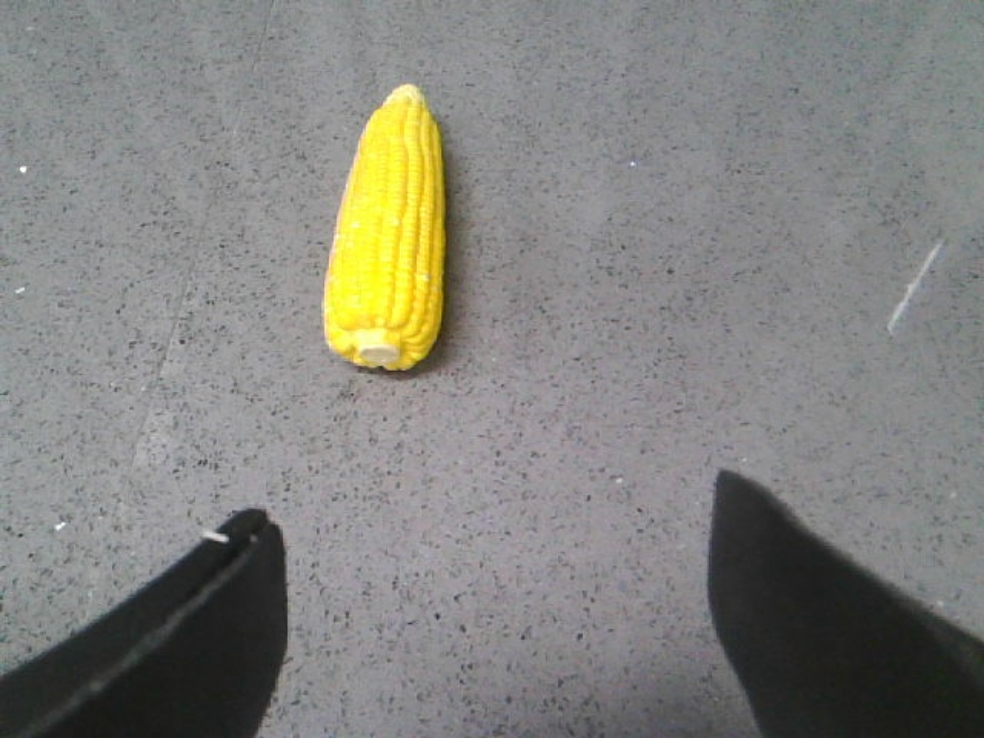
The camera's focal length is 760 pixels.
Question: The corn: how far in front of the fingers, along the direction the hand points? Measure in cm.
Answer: 20.7 centimeters

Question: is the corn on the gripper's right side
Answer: No

